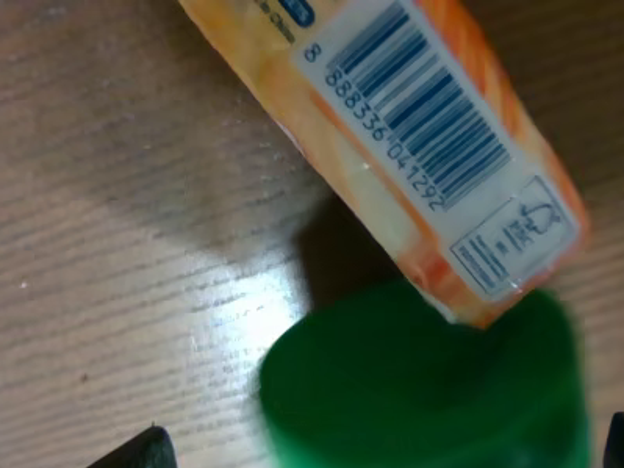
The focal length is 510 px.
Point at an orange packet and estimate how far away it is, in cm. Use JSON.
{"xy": [372, 72], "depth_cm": 6.5}
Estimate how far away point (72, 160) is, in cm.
11.6
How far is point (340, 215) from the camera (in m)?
0.125
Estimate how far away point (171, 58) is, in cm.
10.9
